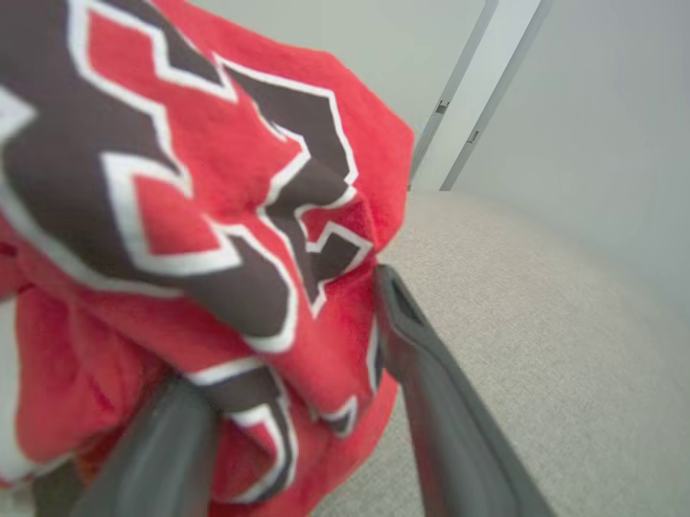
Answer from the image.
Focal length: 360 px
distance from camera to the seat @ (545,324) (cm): 35.4
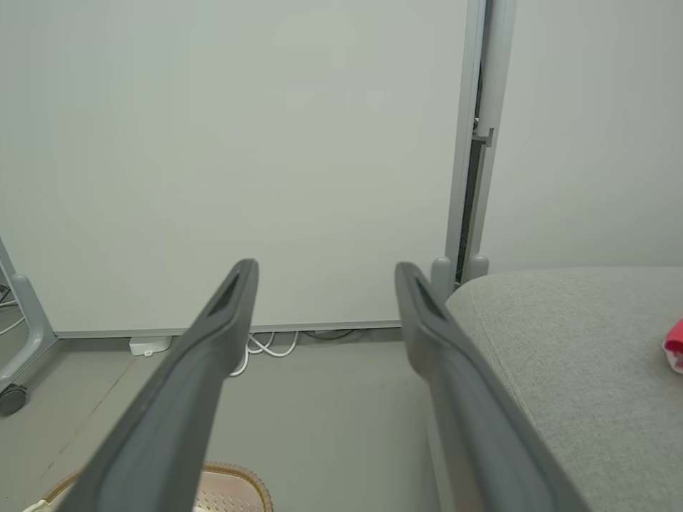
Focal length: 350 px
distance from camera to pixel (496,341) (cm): 36.8
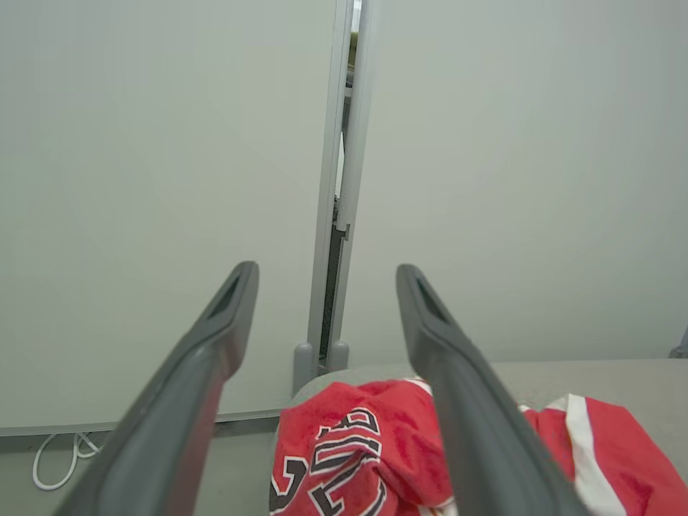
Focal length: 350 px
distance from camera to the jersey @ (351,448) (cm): 22.9
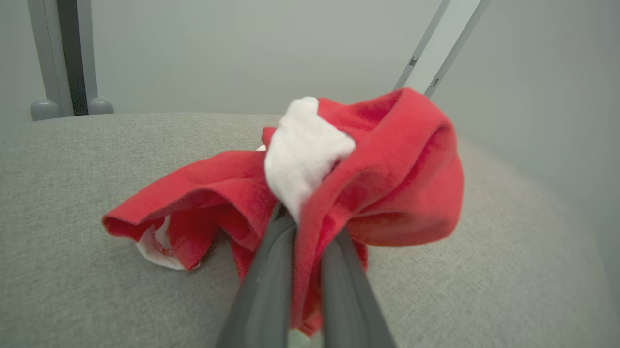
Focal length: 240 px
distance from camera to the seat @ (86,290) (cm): 11.3
